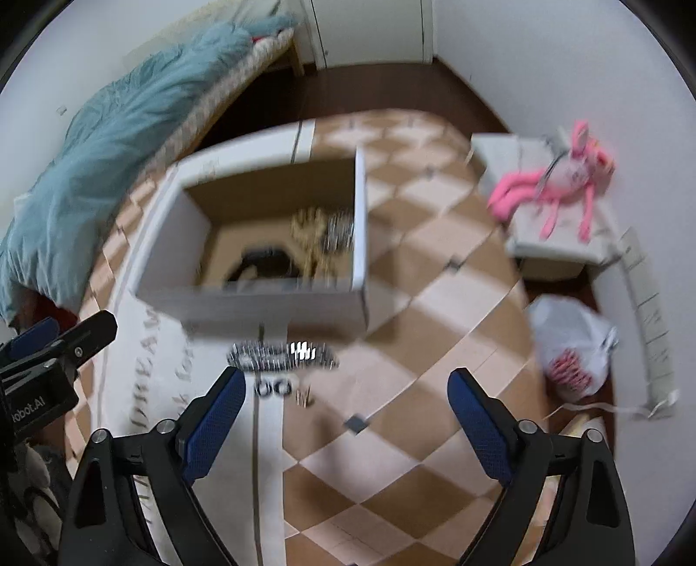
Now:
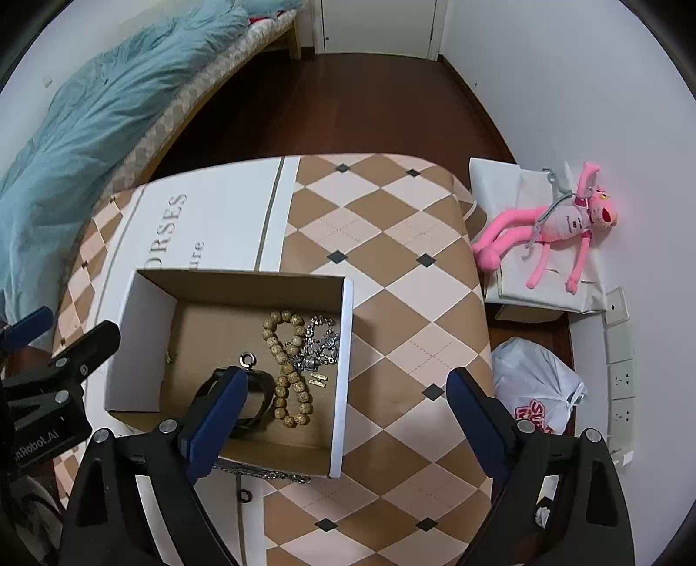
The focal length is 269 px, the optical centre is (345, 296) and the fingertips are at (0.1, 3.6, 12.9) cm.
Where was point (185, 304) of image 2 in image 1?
[218, 227]
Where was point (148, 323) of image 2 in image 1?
[183, 231]
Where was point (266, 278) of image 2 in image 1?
[287, 171]
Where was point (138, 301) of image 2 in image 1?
[179, 210]
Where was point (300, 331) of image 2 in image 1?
[322, 224]
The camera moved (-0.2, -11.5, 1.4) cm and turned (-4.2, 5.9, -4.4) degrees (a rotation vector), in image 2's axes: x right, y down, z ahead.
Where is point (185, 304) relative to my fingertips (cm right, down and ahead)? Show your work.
Same point in image 1: (218, 227)
Lens distortion: too large to triangulate
Estimated depth ≈ 23.2 cm
Right of the camera ≈ -15.9 cm
Down from the camera ≈ 0.8 cm
Offset = (right, down, depth) - fingertips = (-15.9, 0.8, 23.2) - (0.1, 3.6, 12.9) = (-16.0, -2.8, 10.3) cm
Between the fingers? no
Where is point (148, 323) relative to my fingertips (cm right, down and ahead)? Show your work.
Same point in image 1: (183, 231)
Lens distortion: too large to triangulate
Estimated depth ≈ 18.8 cm
Right of the camera ≈ -17.3 cm
Down from the camera ≈ 2.4 cm
Offset = (right, down, depth) - fingertips = (-17.3, 2.4, 18.8) - (0.1, 3.6, 12.9) = (-17.4, -1.2, 5.9) cm
Between the fingers? no
